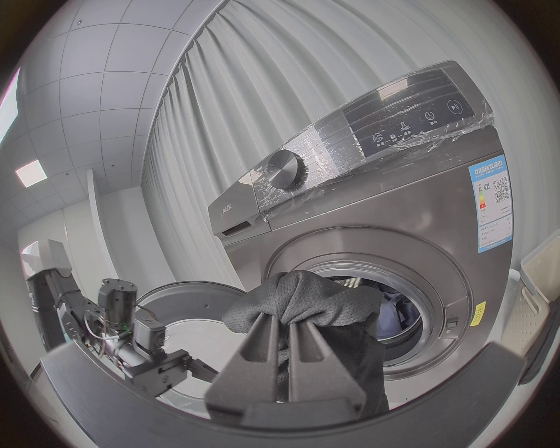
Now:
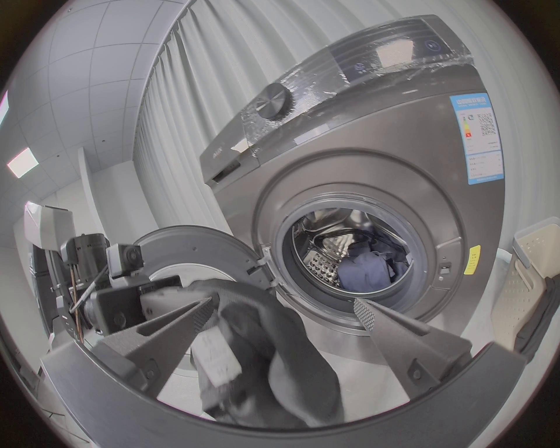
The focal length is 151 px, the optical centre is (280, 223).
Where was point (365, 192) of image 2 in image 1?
[376, 262]
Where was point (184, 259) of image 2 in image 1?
[195, 315]
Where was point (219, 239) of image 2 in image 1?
[230, 296]
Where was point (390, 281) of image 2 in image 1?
[401, 326]
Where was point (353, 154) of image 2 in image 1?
[366, 228]
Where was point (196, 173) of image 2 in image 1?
[204, 213]
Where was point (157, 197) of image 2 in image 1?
[164, 227]
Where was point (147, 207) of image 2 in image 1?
[154, 236]
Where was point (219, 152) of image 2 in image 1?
[229, 209]
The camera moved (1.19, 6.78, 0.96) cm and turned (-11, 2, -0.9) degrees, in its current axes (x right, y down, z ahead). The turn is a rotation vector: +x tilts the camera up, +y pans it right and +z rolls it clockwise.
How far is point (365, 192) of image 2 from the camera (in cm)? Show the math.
Same point in image 1: (376, 262)
Lens distortion: too large to triangulate
Depth ≈ 20.7 cm
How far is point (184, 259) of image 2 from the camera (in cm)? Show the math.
Same point in image 1: (195, 315)
Lens distortion: too large to triangulate
Depth ≈ 30.4 cm
